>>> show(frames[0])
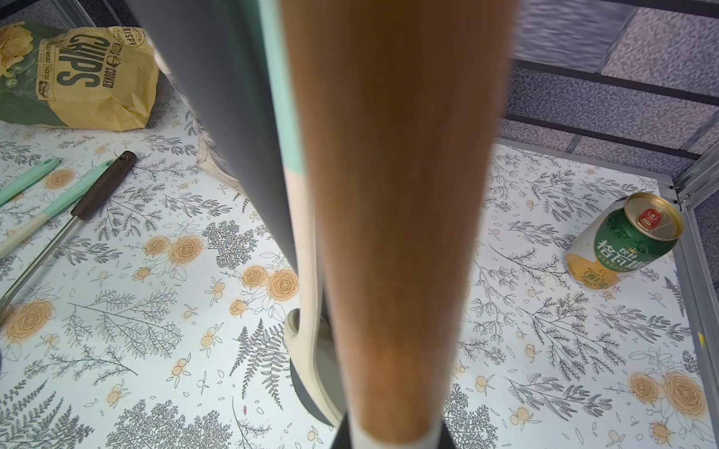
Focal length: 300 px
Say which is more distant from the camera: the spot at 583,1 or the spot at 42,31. The spot at 42,31 sits farther back.
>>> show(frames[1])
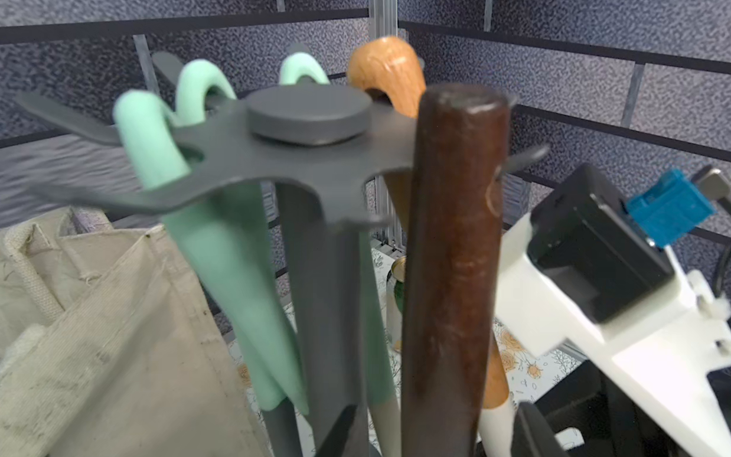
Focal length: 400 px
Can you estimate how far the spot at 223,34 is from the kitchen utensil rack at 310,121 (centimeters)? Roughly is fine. Approximately 49 centimetres.
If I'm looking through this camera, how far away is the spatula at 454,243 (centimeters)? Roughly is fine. Roughly 7 centimetres.
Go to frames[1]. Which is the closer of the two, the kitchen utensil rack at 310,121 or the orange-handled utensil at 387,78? Should be the kitchen utensil rack.
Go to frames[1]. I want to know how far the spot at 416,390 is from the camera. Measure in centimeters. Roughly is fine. I'd estimate 10 centimetres.
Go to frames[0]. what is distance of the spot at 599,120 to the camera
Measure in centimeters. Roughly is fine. Looks like 45 centimetres.
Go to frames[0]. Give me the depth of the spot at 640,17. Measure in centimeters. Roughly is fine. The spot at 640,17 sits about 34 centimetres away.
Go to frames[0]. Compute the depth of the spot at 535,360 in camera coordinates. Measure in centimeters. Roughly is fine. Estimated at 32 centimetres.
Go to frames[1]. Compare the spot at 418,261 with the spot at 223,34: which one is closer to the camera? It's the spot at 418,261.
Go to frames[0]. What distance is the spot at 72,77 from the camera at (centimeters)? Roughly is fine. 52 centimetres or so.
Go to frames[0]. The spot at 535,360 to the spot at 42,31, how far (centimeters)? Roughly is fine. Around 87 centimetres, point to point.
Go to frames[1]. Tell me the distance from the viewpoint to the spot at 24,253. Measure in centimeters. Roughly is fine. It's about 37 centimetres away.
